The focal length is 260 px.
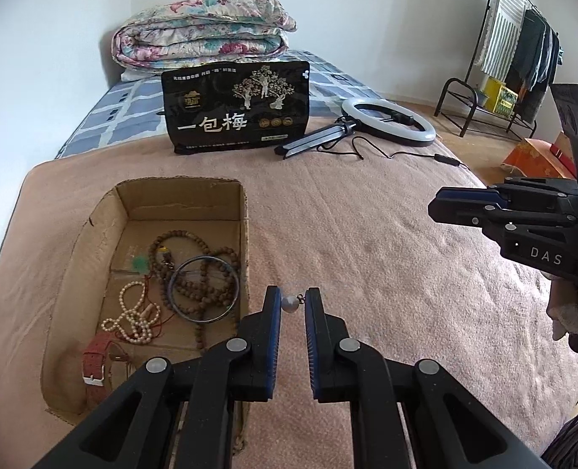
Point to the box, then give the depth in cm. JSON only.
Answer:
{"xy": [183, 197], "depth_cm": 28.5}

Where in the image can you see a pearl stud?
(289, 302)

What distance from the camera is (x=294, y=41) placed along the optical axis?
125.4 centimetres

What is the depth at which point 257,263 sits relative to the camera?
0.281 m

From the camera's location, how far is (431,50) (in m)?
1.407

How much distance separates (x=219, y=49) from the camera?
80.3cm

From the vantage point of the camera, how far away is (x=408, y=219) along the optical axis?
35.2 cm

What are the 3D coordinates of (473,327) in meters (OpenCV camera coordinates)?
(0.225, 0.115, 0.244)

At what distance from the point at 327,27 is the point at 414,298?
5.412 ft

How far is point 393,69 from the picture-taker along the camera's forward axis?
1.524 metres

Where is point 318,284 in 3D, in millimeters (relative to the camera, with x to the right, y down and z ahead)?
(31, 53, 271)

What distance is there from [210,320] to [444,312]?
0.836 feet

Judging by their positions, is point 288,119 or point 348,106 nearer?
point 288,119

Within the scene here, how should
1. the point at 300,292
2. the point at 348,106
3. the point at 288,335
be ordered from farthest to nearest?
1. the point at 348,106
2. the point at 300,292
3. the point at 288,335

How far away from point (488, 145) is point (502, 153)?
0.537ft

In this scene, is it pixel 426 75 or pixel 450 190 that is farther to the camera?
pixel 426 75

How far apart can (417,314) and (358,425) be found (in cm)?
24.9

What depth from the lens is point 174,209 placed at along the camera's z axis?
0.293 meters

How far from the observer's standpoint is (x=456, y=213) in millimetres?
152
